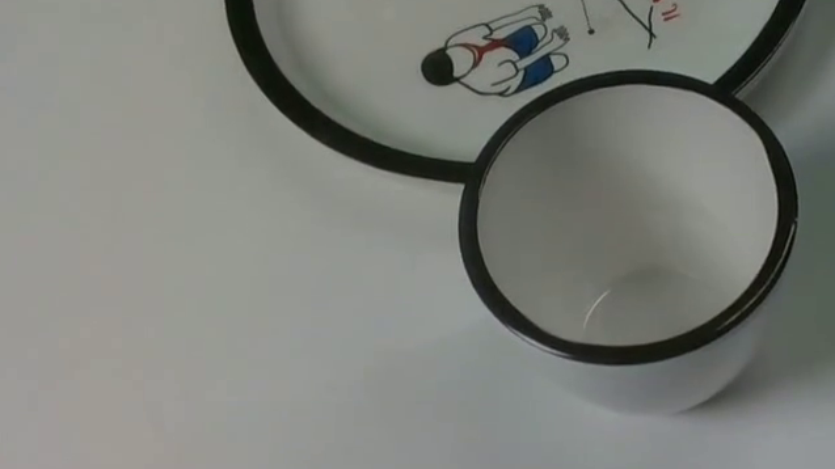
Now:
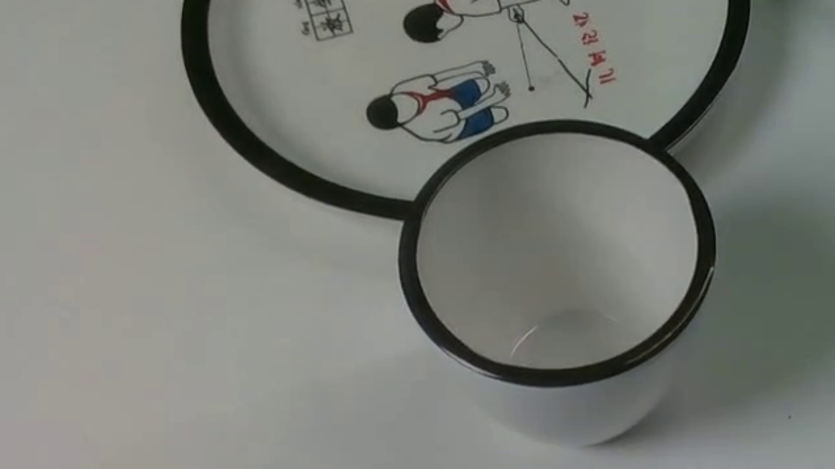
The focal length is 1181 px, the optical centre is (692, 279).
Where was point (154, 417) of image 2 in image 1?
[225, 401]
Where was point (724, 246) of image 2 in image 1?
[805, 196]
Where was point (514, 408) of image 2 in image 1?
[591, 384]
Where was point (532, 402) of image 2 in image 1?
[609, 380]
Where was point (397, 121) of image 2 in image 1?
[453, 75]
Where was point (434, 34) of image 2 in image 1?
out of view
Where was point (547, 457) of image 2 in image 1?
[629, 427]
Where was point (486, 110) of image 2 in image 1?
[545, 58]
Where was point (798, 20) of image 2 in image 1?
out of view
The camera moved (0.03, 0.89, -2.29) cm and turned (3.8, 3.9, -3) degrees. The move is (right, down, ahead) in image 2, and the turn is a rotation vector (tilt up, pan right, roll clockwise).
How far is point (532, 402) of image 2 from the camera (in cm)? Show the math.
Same point in image 1: (609, 380)
Lens distortion: small
With the camera's turn undone = (609, 380) rotated by (-3.8, -3.9, 3) degrees = (519, 454)
Parallax in y = 454 - 402 = 52 px
Pixels from centre = 454 - 279 = 175 px
Depth = (focal length * move down - pixels from centre * move ahead) / parallax = (1181 * 0.89 - 175 * (-2.29)) / 52 = (1051.09 - (-400.75)) / 52 = 1451.84 / 52 = 27.9 cm
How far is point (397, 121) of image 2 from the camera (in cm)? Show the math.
Same point in image 1: (453, 75)
Lens distortion: small
With the camera's turn undone = (453, 75) rotated by (-3.8, -3.9, 3) degrees = (380, 138)
Parallax in x = 380 - 397 = -17 px
Pixels from centre = 380 - 692 = -312 px
Depth = (focal length * move right - pixels from centre * move ahead) / parallax = (1181 * 0.03 - (-312) * (-2.29)) / (-17) = (35.43 - 714.48) / (-17) = -679.05 / (-17) = 39.9 cm
